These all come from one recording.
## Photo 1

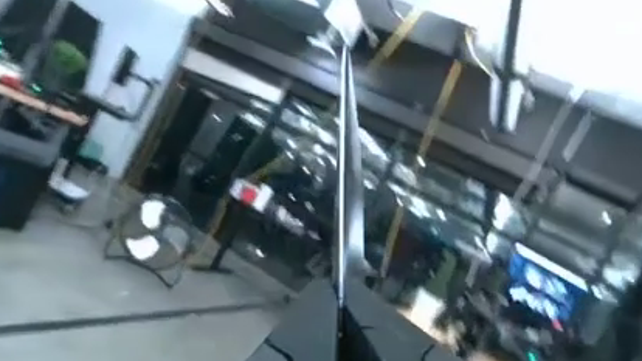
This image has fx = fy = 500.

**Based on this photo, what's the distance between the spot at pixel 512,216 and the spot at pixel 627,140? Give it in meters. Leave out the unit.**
0.89

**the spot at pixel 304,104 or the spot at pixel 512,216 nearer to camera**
spot at pixel 512,216

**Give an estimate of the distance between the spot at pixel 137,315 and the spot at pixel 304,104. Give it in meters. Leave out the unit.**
2.38

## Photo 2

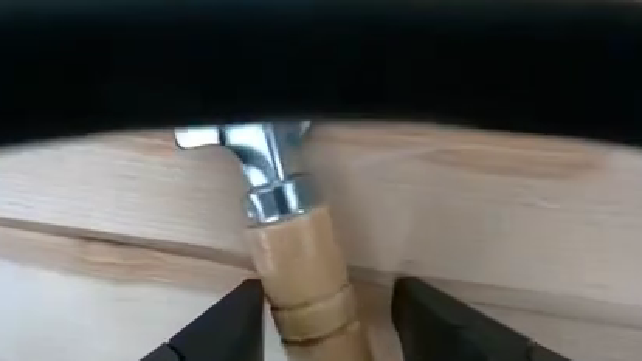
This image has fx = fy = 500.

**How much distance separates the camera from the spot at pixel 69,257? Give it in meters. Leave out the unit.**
0.12

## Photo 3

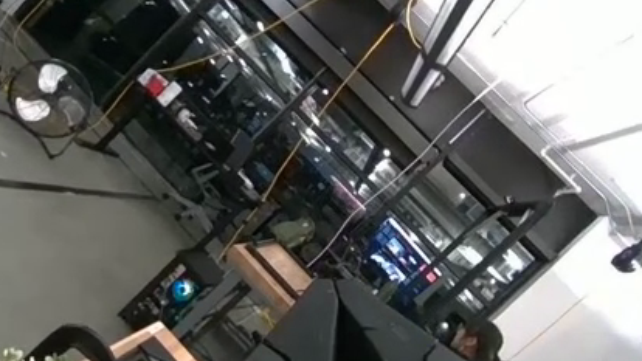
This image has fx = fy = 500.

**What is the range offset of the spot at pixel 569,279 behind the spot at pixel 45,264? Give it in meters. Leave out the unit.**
1.28

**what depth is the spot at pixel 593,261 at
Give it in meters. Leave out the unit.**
3.90

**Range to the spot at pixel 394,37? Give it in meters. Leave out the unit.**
4.38

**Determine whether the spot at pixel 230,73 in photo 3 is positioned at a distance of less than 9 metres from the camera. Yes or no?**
Yes.

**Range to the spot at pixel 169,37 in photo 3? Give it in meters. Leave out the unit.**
4.59

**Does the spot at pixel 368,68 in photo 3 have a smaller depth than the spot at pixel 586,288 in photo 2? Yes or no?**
No.

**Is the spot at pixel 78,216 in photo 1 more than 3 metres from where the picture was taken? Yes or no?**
Yes.

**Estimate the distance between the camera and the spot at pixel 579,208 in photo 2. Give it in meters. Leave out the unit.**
0.11

